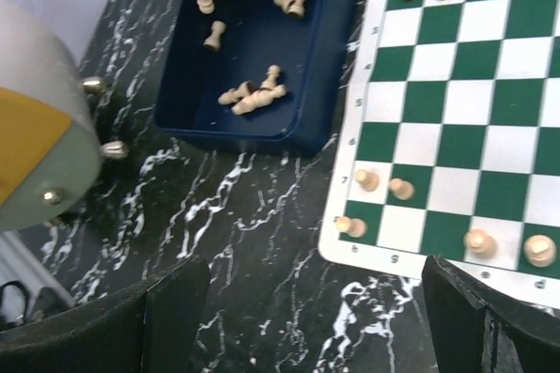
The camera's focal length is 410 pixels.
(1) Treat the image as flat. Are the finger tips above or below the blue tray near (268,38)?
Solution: Below
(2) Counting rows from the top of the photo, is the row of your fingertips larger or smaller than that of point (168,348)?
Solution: Smaller
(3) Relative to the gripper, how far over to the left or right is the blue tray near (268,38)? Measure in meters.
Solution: Left: 0.060 meters
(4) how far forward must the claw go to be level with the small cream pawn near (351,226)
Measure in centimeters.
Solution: 12.9 centimeters
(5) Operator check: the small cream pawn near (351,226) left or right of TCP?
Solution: Right
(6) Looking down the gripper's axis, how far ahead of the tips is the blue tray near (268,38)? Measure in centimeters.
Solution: 35.6 centimeters
